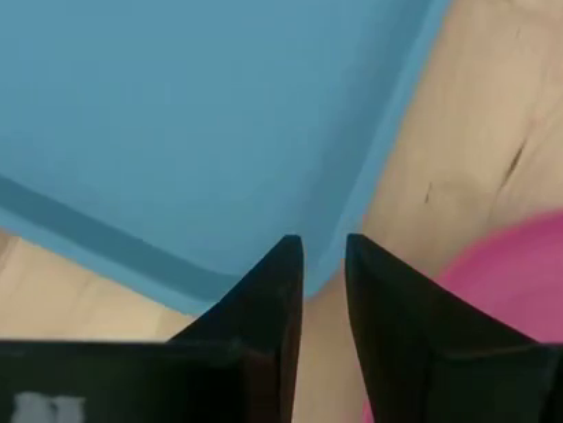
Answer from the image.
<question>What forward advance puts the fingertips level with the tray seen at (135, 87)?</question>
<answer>Close to 178 mm.</answer>
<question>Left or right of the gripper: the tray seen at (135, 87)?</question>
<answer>Looks like left.</answer>
